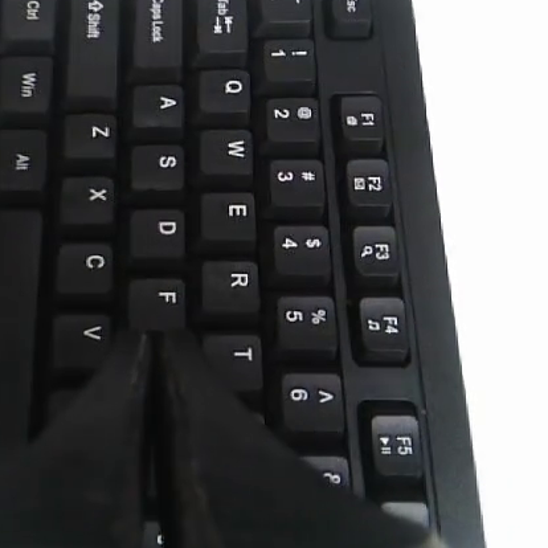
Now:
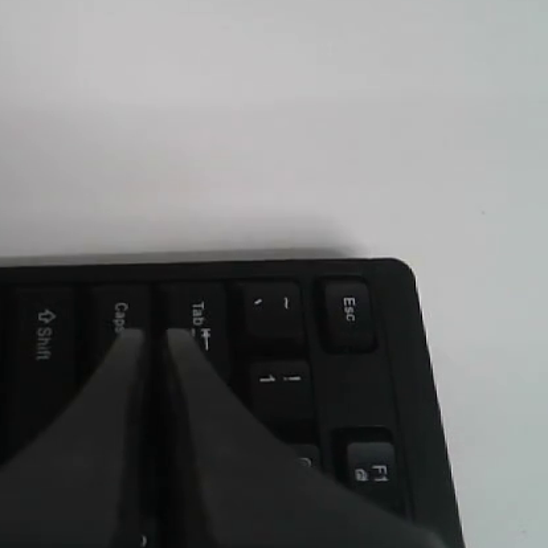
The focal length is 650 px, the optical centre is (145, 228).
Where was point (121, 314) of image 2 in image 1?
[157, 5]
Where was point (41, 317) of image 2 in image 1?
[91, 6]
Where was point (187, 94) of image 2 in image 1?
out of view
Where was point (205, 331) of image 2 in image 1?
[228, 19]
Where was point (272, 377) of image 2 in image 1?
[282, 52]
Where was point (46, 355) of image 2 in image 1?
[96, 34]
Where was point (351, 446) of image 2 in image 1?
[345, 101]
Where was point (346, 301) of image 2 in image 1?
out of view
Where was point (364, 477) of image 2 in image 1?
[354, 122]
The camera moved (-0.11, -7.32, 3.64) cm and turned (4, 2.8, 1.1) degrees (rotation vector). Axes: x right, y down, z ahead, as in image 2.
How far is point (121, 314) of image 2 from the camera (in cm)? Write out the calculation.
Match in image 1: (157, 5)
Lens distortion: small
Without the rotation = (157, 5) rotated by (-4, -2.8, -1.1) degrees = (122, 55)
Parallax in y = 55 - 314 = -259 px
Pixels from centre = 55 - 228 = -173 px
Depth = (focal length * move down - pixels from centre * move ahead) / parallax = (650 * (-7.32) - (-173) * 3.64) / (-259) = (-4758 - (-629.72)) / (-259) = -4128.28 / (-259) = 15.9 cm
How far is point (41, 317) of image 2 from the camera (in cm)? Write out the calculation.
Match in image 1: (91, 6)
Lens distortion: small
Without the rotation = (91, 6) rotated by (-4, -2.8, -1.1) degrees = (57, 56)
Parallax in y = 56 - 317 = -261 px
Pixels from centre = 56 - 228 = -172 px
Depth = (focal length * move down - pixels from centre * move ahead) / parallax = (650 * (-7.32) - (-172) * 3.64) / (-261) = (-4758 - (-626.08)) / (-261) = -4131.92 / (-261) = 15.8 cm
